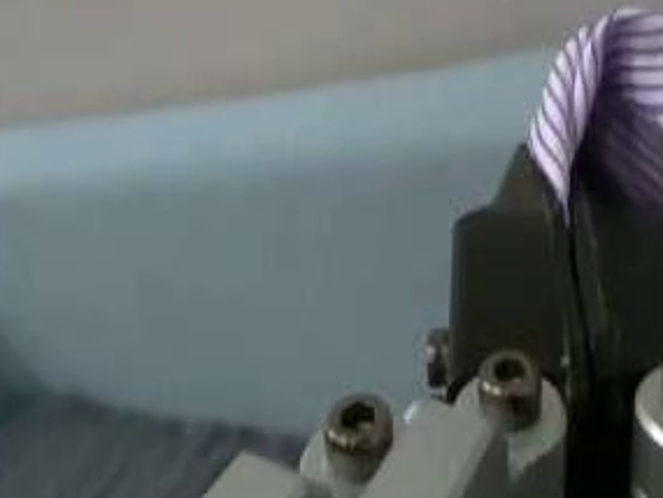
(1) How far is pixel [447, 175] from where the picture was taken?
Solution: 75.2 cm
